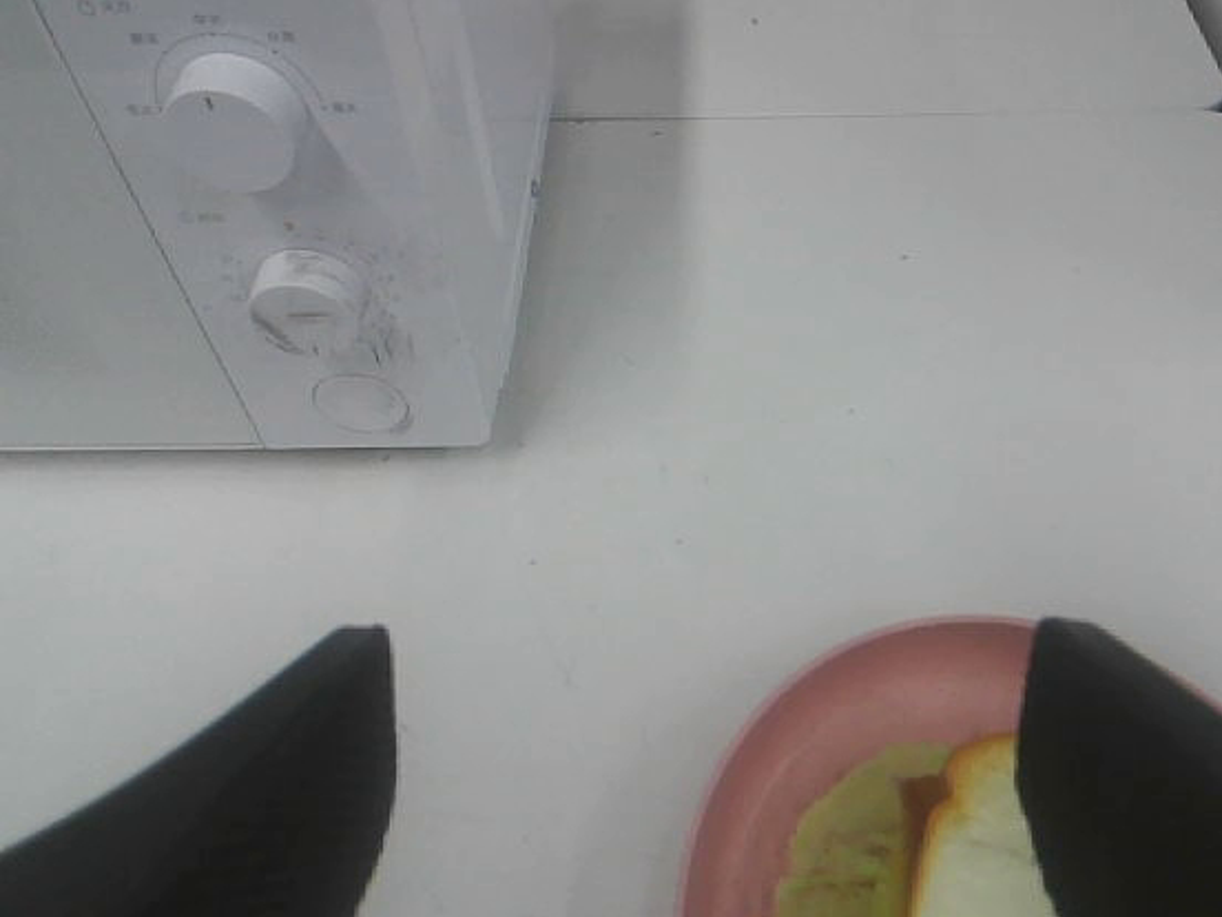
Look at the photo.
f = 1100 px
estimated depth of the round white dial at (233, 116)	313 millimetres
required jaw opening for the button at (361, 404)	36 millimetres
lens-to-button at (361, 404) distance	435 millimetres
